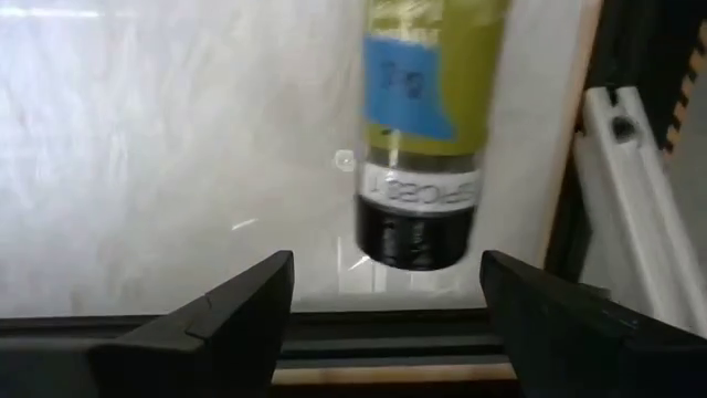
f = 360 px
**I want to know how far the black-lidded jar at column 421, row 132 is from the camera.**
about 103 mm

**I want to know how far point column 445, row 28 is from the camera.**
about 91 mm

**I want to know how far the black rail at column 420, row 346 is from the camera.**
about 181 mm

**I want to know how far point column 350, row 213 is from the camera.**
about 166 mm

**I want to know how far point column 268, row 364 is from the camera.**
about 84 mm

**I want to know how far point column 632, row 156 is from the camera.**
about 133 mm

